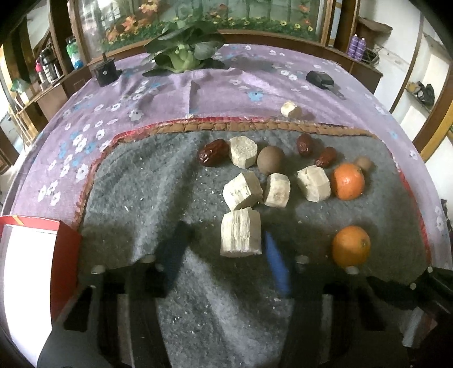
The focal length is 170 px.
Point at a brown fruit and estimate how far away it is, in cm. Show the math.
Location: (270, 160)
Endpoints: (256, 159), (284, 161)
Size in the image = √((284 - 256)² + (161 - 159)²) = 28 px
True size ≈ 2.3 cm
Depth = focal length · true size / size in the image = 170 · 2.3 / 28 = 14.0 cm
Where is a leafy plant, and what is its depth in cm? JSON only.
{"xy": [184, 48], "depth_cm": 24.4}
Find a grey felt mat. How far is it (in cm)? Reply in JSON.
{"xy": [136, 181], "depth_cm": 14.7}
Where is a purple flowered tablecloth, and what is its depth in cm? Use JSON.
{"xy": [158, 93], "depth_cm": 24.9}
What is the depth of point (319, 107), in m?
0.220
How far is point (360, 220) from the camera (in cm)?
12.6
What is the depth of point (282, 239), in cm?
12.1
